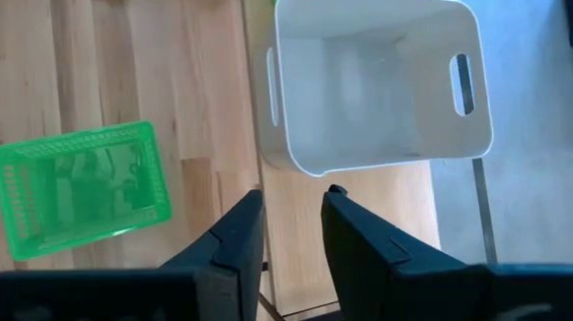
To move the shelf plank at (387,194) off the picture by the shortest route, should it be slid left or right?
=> right
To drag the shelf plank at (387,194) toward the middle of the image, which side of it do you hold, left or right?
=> left
